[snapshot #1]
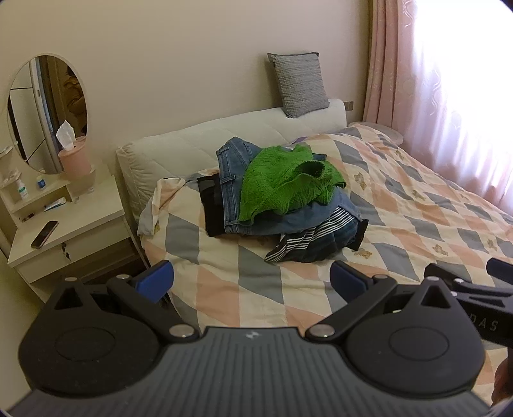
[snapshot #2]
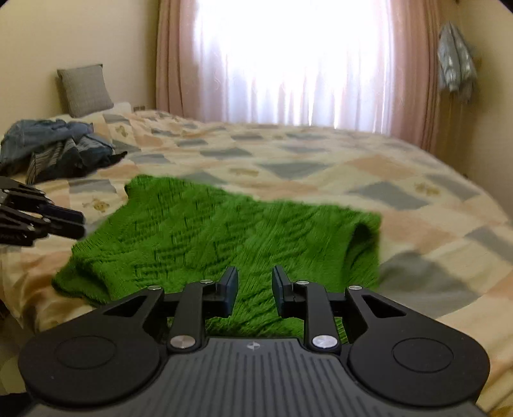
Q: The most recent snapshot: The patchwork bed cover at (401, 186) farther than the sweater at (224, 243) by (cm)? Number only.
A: 20.2
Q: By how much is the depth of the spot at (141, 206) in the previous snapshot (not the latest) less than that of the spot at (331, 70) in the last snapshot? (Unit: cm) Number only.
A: 53.1
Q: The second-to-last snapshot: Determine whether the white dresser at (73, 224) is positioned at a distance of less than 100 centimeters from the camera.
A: yes
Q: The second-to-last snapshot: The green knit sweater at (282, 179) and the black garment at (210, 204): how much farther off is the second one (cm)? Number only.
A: 12.7
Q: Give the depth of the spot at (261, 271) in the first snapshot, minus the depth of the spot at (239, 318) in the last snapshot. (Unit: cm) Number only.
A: 46.6
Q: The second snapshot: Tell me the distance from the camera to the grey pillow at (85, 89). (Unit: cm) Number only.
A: 111.3
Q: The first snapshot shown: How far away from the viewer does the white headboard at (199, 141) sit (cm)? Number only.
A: 103.8
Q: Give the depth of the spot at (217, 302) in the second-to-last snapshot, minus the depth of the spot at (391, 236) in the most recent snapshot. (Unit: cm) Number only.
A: 28.5
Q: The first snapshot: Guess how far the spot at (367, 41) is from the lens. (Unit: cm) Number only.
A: 159.6
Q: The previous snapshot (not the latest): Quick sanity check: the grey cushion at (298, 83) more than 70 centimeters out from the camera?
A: yes
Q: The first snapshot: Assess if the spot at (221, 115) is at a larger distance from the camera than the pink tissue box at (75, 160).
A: yes
